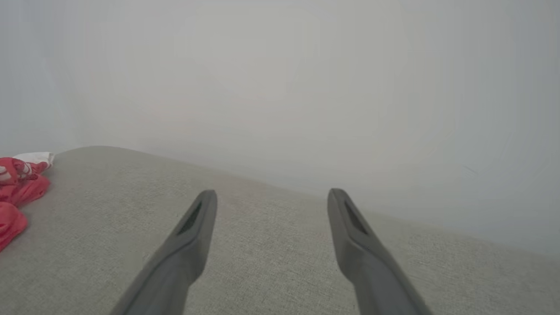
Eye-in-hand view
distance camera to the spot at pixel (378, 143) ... 463 mm
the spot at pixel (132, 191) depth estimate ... 379 mm
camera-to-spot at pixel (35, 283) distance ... 249 mm
